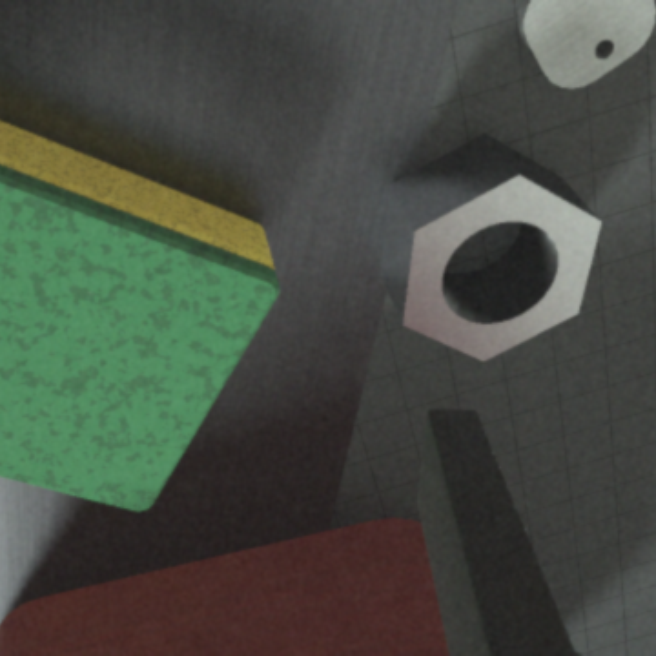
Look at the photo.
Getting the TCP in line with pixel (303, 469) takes 21 mm to the right and 69 mm down.
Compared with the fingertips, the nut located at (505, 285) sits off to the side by 64 mm to the right.
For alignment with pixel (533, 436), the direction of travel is right.
